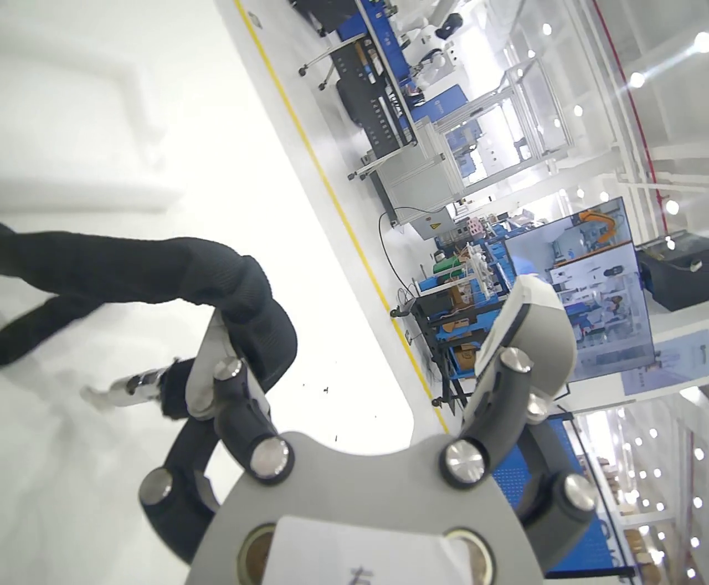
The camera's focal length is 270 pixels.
As for pixel (451, 199) and pixel (617, 475), the farther away is pixel (617, 475).
Between pixel (601, 299) and pixel (451, 199), the distance is 1.76 m.
Straight-line distance, pixel (617, 475) to pixel (620, 150): 4.69 m.
